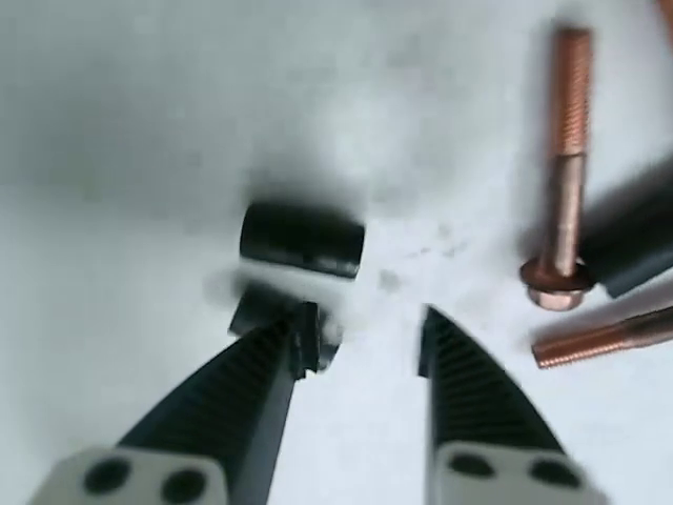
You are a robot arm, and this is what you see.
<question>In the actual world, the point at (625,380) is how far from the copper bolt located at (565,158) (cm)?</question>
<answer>8.7</answer>
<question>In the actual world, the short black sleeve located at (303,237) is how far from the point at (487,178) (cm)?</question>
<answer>5.4</answer>
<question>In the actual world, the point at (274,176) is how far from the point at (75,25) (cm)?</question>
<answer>6.2</answer>
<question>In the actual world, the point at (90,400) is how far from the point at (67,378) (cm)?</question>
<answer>1.3</answer>
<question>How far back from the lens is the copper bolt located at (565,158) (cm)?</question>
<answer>12.4</answer>
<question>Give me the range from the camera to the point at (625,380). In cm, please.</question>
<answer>16.2</answer>
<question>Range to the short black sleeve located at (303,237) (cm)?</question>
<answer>13.0</answer>
